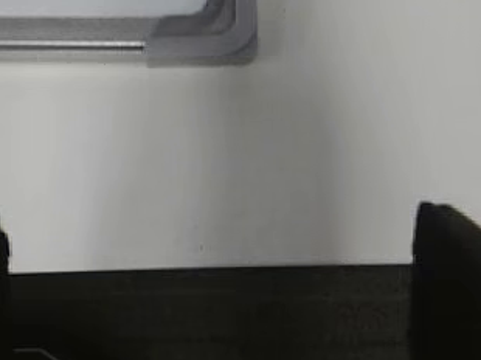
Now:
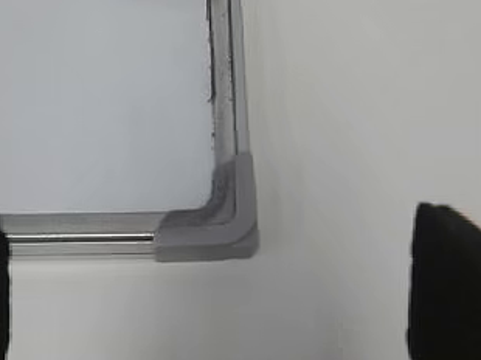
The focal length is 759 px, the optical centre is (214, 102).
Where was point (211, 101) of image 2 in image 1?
out of view
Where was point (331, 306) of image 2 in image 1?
[330, 118]
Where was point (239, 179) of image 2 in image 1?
out of view
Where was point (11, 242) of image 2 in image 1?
out of view
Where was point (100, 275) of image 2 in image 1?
[89, 83]
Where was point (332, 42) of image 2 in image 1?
out of view
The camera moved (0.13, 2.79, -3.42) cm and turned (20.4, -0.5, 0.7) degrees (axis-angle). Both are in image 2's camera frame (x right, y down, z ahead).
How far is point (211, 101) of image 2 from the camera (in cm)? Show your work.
In image 1: out of view, so can't triangulate
Depth by eye ≈ 38.4 cm
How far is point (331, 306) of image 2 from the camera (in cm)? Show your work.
In image 1: (330, 118)
Lens distortion: small
With the camera's turn undone = (330, 118) rotated by (-20.4, 0.5, -0.7) degrees = (348, 401)
Disparity in y = 401 - 306 = 95 px
Pixels from centre = 401 - 102 = 299 px
Depth = (focal length · move down - pixels from centre · move ahead) / disparity = (759 · 2.79 - 299 · (-3.42)) / 95 = (2117.61 - (-1022.58)) / 95 = 3140.19 / 95 = 33.1 cm
